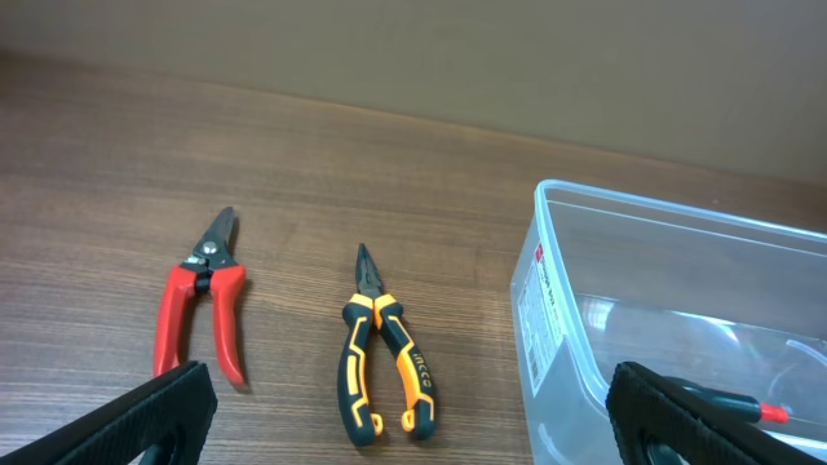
How far forward is the container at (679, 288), measured from the fingertips along where the gripper points?
Answer: 223 millimeters
How far is the container laterally from where the fingertips are?
Answer: 222 millimeters to the right
